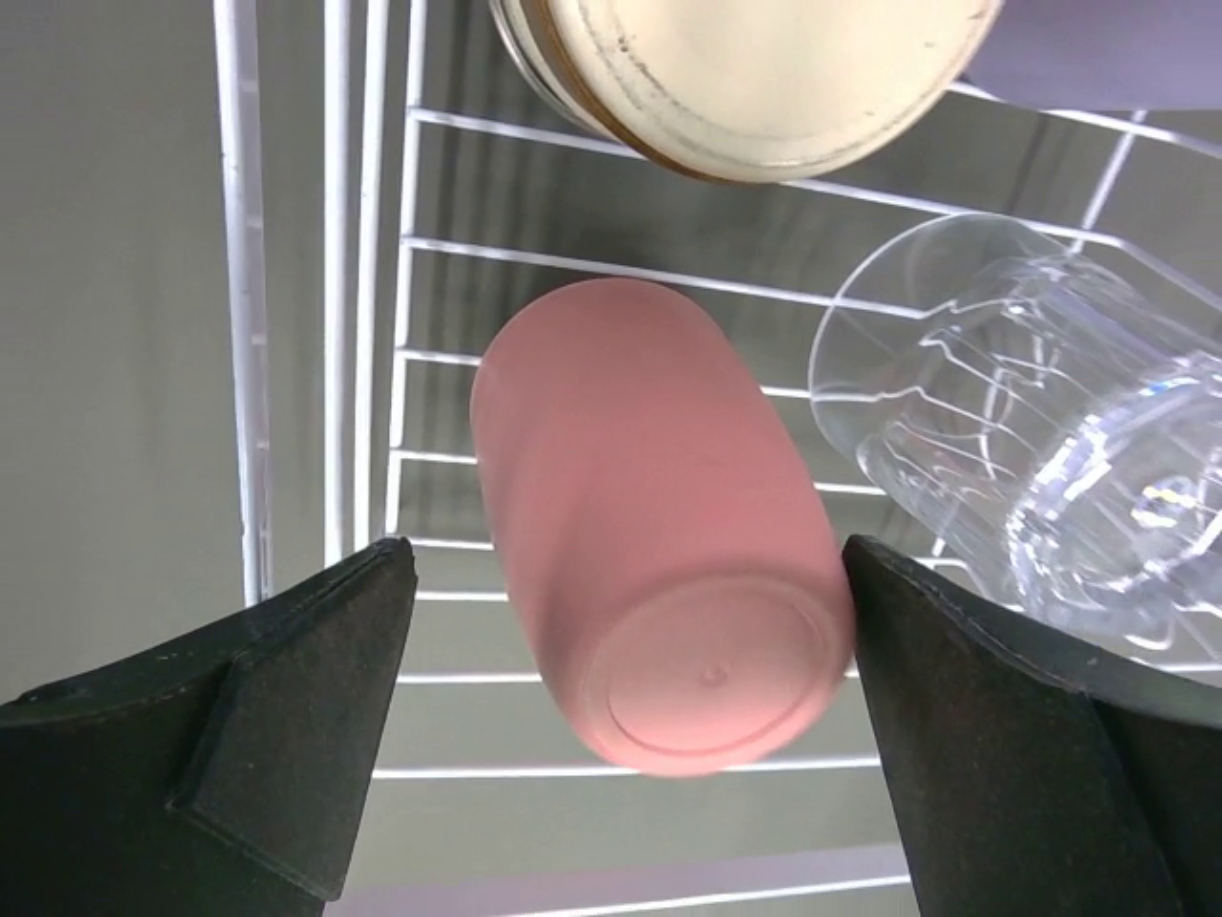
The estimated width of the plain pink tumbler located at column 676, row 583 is 6.0 centimetres.
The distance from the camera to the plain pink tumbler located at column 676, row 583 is 11.5 centimetres.
